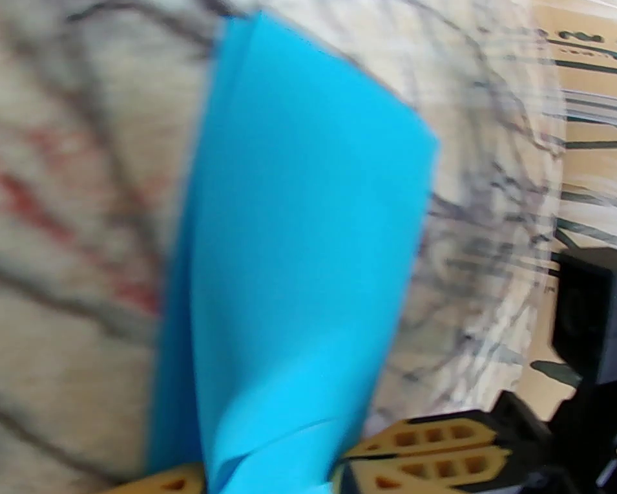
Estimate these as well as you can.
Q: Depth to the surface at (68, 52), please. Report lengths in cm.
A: 5.4
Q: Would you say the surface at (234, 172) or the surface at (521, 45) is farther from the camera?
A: surface at (521, 45)
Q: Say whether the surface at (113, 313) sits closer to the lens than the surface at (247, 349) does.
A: Yep
